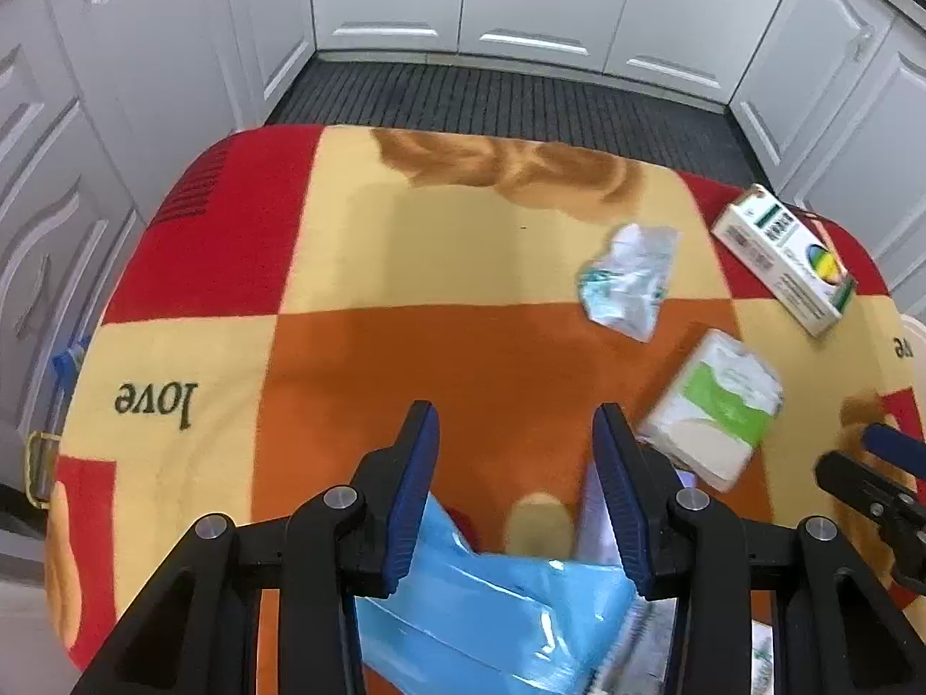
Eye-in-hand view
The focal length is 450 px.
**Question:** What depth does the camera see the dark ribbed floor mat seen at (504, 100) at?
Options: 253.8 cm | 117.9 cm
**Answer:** 117.9 cm

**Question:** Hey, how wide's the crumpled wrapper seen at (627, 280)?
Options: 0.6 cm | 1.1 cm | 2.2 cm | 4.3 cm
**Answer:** 4.3 cm

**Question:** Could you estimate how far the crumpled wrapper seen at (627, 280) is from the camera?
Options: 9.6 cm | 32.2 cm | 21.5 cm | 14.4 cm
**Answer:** 21.5 cm

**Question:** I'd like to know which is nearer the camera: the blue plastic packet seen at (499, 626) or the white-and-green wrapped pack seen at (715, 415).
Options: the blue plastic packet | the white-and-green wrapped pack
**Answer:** the blue plastic packet

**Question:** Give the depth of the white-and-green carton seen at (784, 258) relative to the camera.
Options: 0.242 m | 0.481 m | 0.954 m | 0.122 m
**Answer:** 0.242 m

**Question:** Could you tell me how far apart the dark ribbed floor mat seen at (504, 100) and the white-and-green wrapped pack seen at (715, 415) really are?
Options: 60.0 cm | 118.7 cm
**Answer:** 118.7 cm

